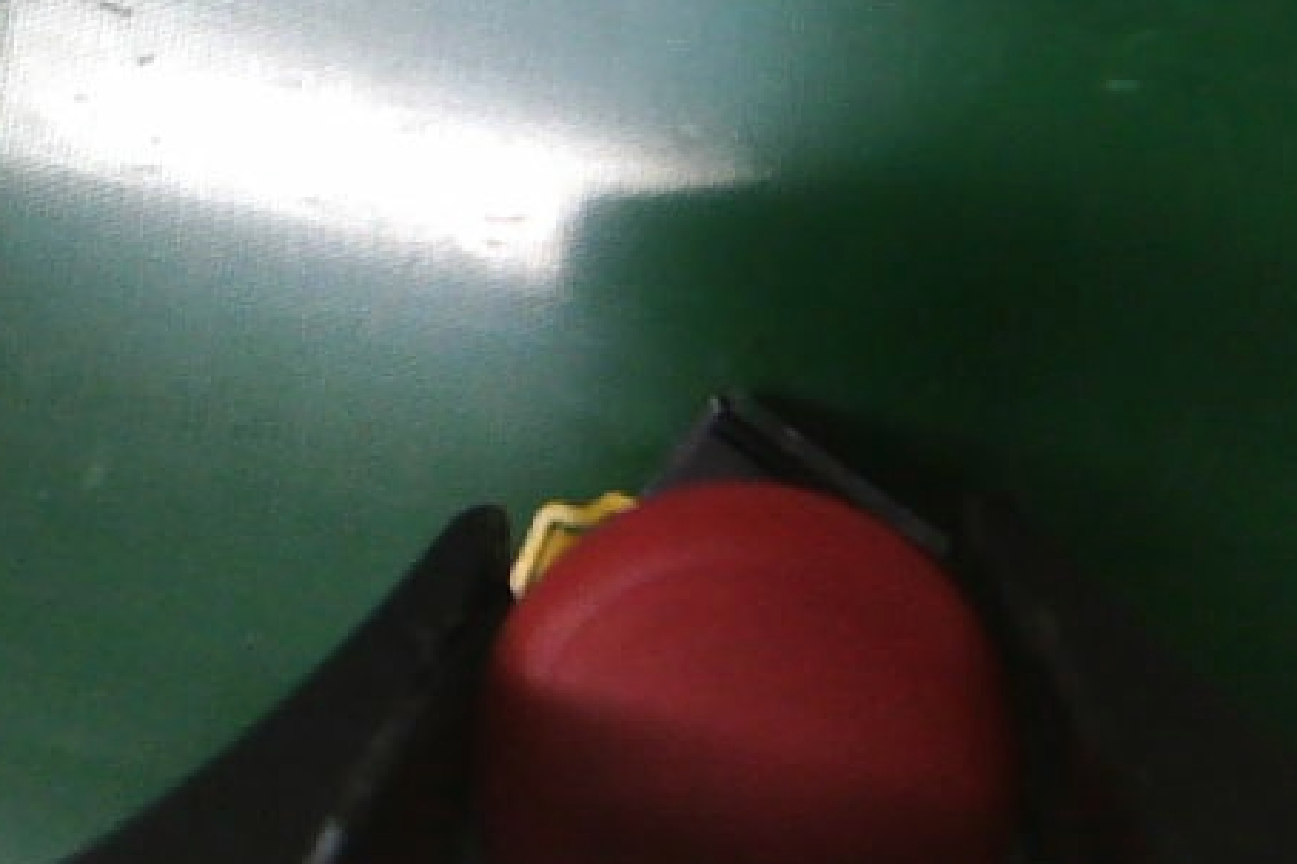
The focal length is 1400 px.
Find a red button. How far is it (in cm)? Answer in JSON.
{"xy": [751, 734], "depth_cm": 8.6}
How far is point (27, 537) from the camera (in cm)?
17.1
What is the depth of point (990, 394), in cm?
17.2
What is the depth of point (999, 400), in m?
0.17
